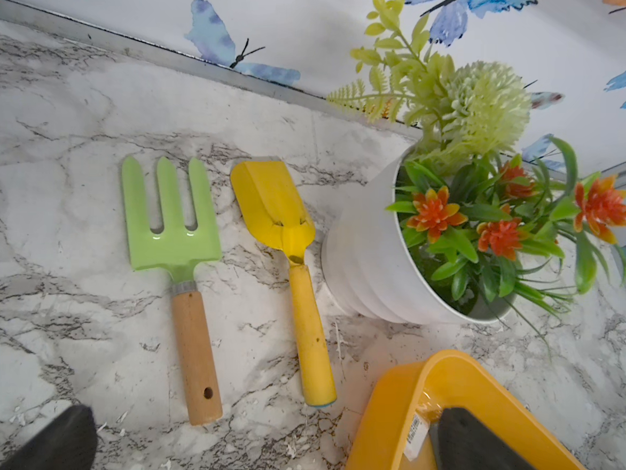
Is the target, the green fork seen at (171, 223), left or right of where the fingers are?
left
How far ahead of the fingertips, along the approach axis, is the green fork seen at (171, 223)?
18.9 centimetres
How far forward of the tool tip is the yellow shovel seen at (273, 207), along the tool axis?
21.4 centimetres
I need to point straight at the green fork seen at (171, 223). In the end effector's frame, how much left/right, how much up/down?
left 7.3 centimetres, down 4.5 centimetres
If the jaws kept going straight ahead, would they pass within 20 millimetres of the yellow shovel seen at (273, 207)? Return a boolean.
false
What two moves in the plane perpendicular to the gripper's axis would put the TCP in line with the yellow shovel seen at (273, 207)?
right 0.9 centimetres, down 4.3 centimetres
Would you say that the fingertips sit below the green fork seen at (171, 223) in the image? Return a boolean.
true
